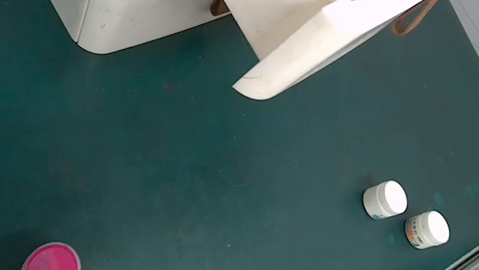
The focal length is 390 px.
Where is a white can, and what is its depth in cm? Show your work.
Location: (384, 199)
Edges: (364, 205), (405, 194)
Span in the image = √((405 − 364)² + (205 − 194)²) = 42 px
True span ≈ 4.6 cm
Depth = focal length × true span / span in the image = 390 × 4.6 / 42 = 42.7 cm
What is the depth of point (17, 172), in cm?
27.6
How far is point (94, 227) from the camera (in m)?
0.29
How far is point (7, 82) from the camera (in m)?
0.29
